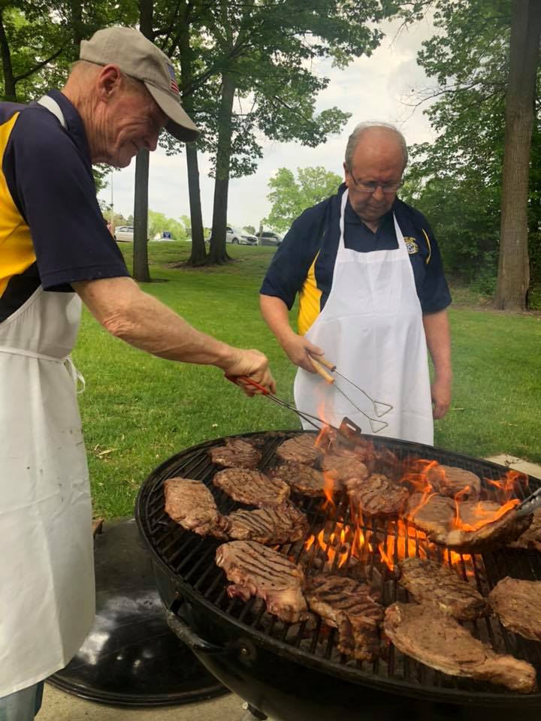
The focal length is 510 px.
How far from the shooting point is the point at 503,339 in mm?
9719

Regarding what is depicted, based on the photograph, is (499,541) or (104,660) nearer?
(499,541)

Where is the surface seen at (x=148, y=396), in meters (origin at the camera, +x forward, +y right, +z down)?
(6.29, -1.49, 0.45)

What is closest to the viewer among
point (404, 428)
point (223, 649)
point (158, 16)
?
point (223, 649)

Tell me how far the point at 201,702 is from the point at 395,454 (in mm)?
1502

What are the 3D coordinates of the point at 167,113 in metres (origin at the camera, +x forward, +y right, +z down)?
(1.68, -0.34, -0.81)

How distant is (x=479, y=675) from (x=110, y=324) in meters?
1.37

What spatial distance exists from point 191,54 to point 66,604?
1593 cm

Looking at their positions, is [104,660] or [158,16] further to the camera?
[158,16]

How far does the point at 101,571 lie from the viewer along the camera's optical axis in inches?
110

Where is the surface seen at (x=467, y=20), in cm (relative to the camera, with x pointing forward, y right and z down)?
(1408, 540, -930)

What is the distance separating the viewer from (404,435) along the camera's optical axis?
122 inches

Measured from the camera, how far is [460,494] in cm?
215

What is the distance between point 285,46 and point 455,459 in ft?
49.5

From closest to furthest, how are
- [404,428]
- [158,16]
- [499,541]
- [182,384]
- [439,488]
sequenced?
[499,541]
[439,488]
[404,428]
[182,384]
[158,16]

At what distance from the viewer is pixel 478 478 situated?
226 cm

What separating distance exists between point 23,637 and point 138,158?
15.1m

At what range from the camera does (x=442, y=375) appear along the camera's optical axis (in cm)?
311

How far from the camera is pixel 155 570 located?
1778 mm

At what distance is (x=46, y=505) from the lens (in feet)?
5.70

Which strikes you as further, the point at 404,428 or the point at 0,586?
the point at 404,428

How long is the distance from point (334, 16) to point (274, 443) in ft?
50.1

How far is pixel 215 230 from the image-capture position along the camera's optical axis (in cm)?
2073
